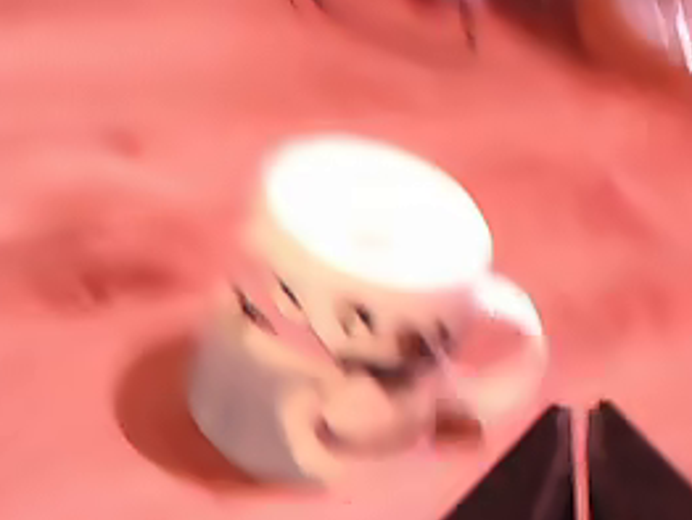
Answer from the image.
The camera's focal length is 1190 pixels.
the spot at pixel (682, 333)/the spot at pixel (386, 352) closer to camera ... the spot at pixel (386, 352)
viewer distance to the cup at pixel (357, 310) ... 14.0 in
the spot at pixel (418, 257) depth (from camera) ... 14.3 in
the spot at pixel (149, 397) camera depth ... 15.7 in
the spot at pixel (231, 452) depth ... 15.2 in
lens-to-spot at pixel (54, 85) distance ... 21.1 in
